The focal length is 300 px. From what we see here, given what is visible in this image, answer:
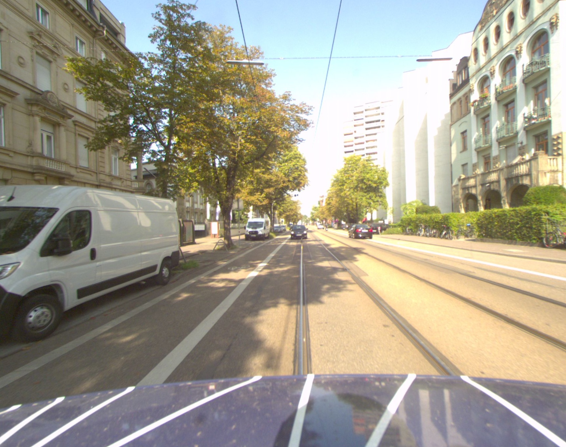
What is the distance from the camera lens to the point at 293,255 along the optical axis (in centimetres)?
1563

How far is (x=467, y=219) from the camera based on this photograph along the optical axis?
68.4 ft

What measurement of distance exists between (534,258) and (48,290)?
14.5 metres

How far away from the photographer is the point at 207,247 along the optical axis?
884 inches

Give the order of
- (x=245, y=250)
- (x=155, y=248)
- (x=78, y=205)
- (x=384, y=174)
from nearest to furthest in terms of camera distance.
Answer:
(x=78, y=205)
(x=155, y=248)
(x=245, y=250)
(x=384, y=174)

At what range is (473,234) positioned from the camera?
2049 centimetres

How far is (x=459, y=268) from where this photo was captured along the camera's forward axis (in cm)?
956

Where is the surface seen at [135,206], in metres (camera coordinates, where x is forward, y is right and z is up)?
(7.52, -3.44, 0.40)

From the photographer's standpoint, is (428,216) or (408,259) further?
(428,216)

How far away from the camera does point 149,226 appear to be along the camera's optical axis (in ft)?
26.3

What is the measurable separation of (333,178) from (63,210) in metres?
60.2

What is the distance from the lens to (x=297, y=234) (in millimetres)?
29095

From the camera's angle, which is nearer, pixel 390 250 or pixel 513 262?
pixel 513 262

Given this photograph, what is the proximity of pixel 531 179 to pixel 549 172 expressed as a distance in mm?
975

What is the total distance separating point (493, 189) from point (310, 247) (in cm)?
1547

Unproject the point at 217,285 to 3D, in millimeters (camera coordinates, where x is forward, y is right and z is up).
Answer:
(9012, -1851, -1809)

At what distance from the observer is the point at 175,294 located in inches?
320

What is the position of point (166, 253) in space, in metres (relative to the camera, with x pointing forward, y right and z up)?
(8.94, -3.24, -0.86)

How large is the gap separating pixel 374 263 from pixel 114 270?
869 cm

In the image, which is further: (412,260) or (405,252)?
(405,252)

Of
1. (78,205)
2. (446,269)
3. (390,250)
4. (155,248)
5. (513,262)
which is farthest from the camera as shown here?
(390,250)

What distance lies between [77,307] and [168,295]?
8.83ft

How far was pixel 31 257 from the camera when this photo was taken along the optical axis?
4.77 meters
